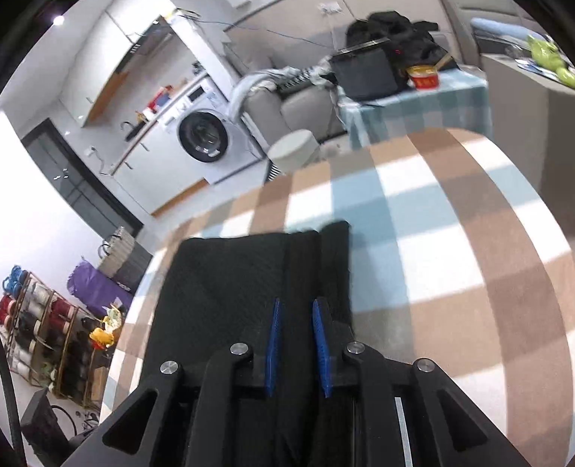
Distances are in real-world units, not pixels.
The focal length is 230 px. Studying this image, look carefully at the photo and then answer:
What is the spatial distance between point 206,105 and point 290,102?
0.713 meters

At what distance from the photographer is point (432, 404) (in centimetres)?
4.3

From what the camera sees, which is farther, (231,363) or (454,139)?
(454,139)

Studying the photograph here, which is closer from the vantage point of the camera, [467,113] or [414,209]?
[414,209]

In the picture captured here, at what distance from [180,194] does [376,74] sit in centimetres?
232.9

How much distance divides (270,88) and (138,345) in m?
1.530

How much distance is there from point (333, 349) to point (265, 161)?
1.895m

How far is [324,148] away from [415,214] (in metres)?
1.236

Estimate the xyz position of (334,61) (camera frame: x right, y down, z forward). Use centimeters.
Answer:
(16.4, -64.0, 66.0)

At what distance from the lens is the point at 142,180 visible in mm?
2302

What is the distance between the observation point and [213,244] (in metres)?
0.288

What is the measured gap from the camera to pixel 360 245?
0.217 m

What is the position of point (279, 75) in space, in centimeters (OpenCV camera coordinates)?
(-6.1, -107.8, 129.1)

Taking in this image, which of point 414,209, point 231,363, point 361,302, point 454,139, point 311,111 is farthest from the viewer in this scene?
point 311,111

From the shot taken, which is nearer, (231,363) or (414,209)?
(231,363)

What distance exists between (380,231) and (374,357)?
166mm

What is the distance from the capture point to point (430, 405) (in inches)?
1.68

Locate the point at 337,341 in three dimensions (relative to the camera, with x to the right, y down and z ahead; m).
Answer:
(0.019, 0.042, 0.080)

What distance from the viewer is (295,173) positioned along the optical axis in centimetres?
38.5

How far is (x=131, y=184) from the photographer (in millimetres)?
2356

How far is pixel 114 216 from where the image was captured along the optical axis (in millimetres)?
2290

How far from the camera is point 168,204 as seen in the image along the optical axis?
2.536m

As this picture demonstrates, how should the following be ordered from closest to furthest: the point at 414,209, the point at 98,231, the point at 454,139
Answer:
the point at 414,209 → the point at 454,139 → the point at 98,231
